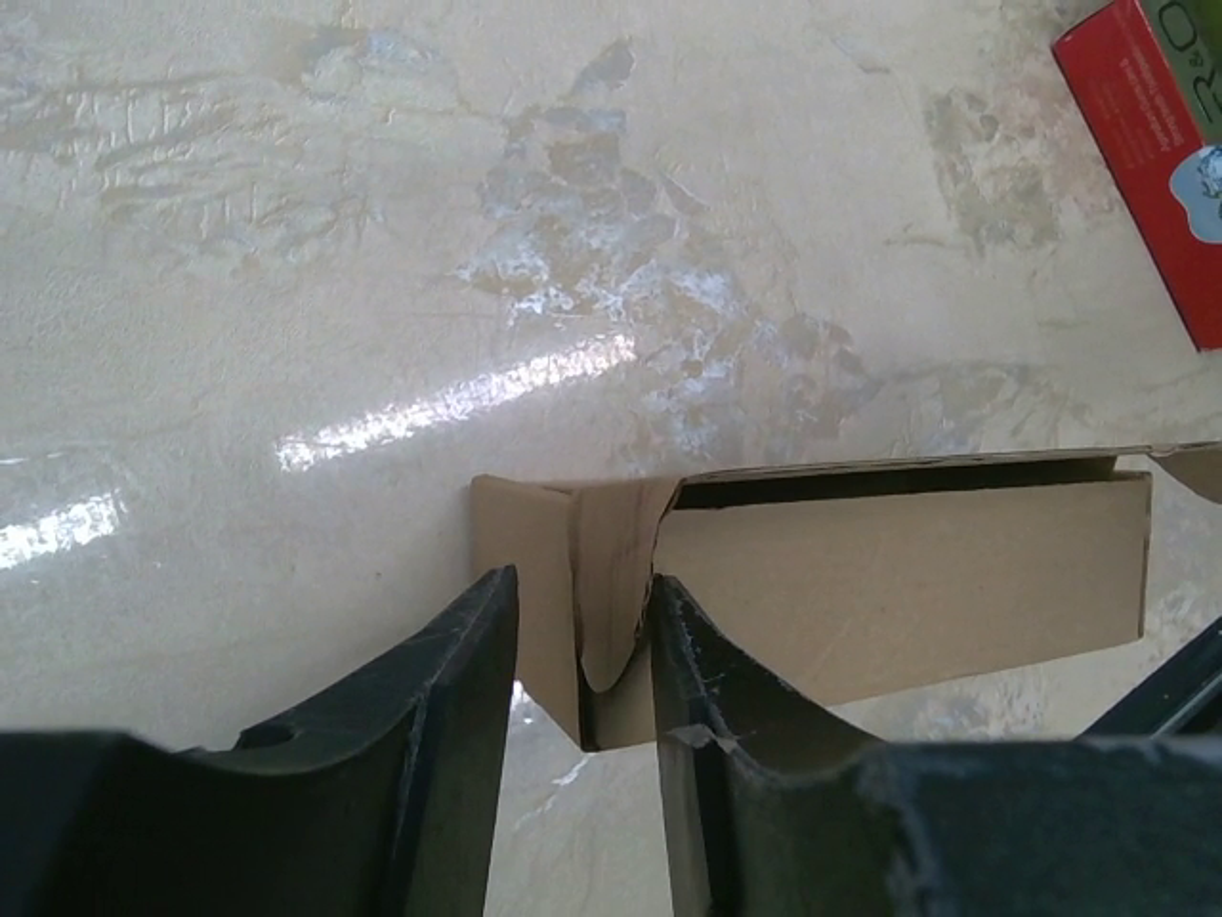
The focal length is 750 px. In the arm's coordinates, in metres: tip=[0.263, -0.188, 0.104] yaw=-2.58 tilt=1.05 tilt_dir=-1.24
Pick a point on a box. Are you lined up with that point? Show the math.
Box: at (867, 577)
Going straight down, the gripper lands at: (582, 587)
Gap right in the picture: about 0.067 m
Gap up in the picture: about 0.003 m
Picture right, in the arm's axes = (cos(yaw), sin(yaw)) = (cos(-2.58), sin(-2.58)) = (-0.846, -0.533)
Picture up, in the arm's axes = (-sin(yaw), cos(yaw)) = (0.533, -0.846)
Move = gap right * picture right + gap up * picture up = 0.067 * (-0.846, -0.533) + 0.003 * (0.533, -0.846) = (-0.055, -0.038) m
New position = tip + move = (0.263, -0.188) + (-0.055, -0.038) = (0.208, -0.226) m
Distance to move = sqrt((-0.055)^2 + (-0.038)^2) = 0.067 m
Lined up (within 0.02 m)? 0.067 >= 0.02, so no
